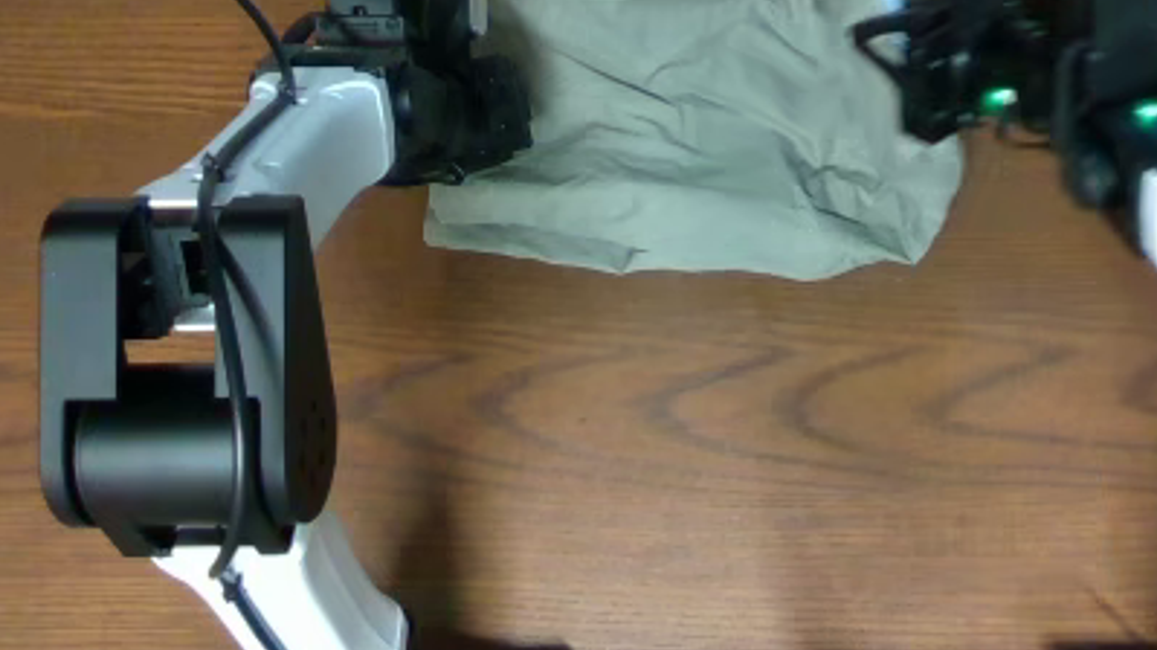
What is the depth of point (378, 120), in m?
0.66
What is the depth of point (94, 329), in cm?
48.4
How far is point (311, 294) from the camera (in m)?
0.51
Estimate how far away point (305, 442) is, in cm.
50.2
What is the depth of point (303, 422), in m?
0.50
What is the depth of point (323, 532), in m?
0.60
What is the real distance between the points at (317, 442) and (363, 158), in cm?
17.8
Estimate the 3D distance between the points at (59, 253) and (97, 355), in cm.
4.0
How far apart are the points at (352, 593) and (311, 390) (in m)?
0.18
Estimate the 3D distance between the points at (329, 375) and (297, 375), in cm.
3.9
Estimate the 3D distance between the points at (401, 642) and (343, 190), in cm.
24.6
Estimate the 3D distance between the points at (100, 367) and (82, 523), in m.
0.06
